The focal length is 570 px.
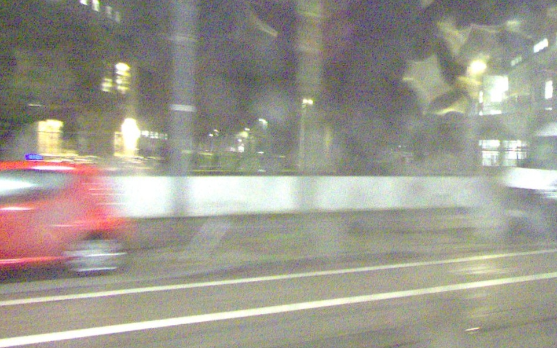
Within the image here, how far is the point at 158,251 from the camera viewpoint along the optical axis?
9.51m

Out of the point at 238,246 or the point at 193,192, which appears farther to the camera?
the point at 193,192

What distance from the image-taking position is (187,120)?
497 inches

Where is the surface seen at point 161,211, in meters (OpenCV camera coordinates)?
(-2.44, 0.77, 12.82)

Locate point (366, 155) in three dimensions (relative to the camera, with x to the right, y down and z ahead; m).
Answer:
(2.32, -0.46, 14.66)

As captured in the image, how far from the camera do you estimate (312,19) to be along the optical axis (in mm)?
9509

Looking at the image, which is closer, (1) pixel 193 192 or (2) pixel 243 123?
(1) pixel 193 192

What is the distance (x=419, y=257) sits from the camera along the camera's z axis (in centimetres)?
899

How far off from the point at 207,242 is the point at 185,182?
347 centimetres

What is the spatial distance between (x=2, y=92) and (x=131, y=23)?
726cm

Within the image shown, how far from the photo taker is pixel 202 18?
828 inches

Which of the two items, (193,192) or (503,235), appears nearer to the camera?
(503,235)

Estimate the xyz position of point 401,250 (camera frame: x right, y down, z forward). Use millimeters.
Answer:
(2042, 1218, 9295)

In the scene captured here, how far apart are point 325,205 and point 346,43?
8.93m

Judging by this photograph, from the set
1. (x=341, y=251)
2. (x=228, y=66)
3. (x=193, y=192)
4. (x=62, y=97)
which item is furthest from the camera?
(x=228, y=66)

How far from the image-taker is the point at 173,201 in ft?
41.6

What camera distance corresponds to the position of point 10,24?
17069mm

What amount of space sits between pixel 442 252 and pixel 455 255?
25 centimetres

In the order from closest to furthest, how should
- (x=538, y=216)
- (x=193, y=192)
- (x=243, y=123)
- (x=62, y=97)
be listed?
1. (x=538, y=216)
2. (x=193, y=192)
3. (x=62, y=97)
4. (x=243, y=123)

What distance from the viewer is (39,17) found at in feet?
56.9

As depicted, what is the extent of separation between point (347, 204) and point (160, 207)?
4501 mm

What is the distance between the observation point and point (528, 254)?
28.5 ft

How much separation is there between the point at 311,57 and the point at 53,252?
473 cm
